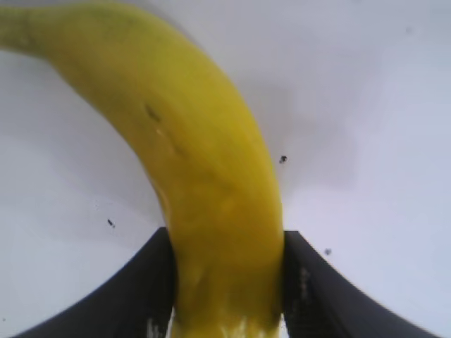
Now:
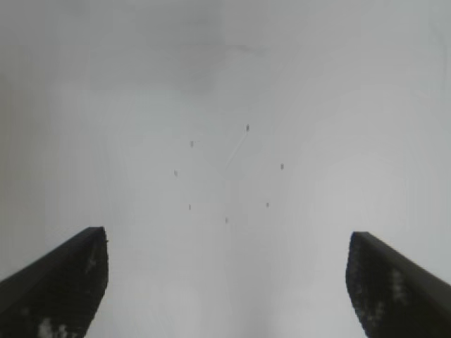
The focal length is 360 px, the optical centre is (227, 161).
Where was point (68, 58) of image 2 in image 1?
out of view
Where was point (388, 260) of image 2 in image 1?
on the gripper
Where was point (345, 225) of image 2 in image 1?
out of view
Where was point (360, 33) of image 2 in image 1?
out of view
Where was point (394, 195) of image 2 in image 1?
out of view
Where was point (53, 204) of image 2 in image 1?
out of view
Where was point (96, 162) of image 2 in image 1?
out of view
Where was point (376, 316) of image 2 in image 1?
on the gripper
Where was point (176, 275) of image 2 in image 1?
out of view
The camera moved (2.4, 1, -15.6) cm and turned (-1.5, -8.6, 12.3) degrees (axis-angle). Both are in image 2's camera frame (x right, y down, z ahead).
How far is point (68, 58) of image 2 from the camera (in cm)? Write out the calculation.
Match in image 1: out of view, so can't triangulate
Estimated depth ≈ 29.3 cm
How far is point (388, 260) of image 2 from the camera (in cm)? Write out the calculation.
Match in image 1: it moves with the camera, so can't triangulate
Estimated depth ≈ 9.8 cm
